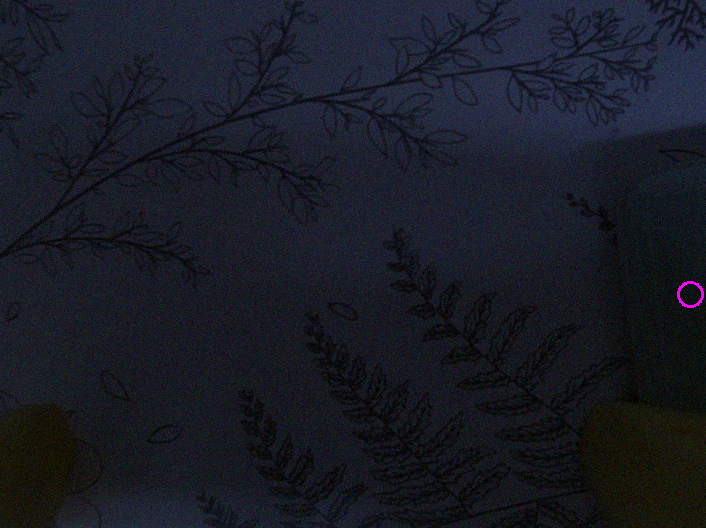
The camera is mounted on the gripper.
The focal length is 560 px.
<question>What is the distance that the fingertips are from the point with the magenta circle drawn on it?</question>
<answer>About 2.3 inches</answer>
